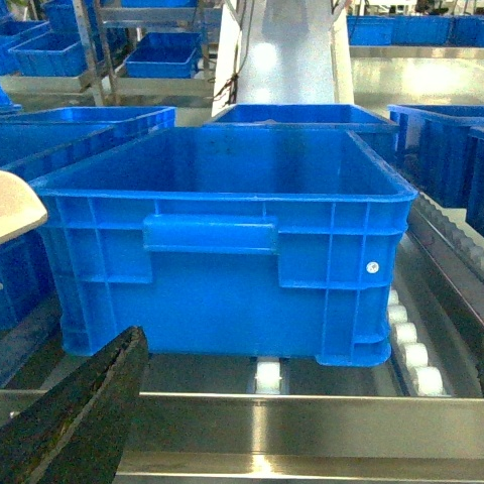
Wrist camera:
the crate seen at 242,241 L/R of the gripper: Left.
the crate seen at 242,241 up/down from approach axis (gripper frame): Down 8 centimetres.
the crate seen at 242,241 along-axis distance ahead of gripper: 19 centimetres.
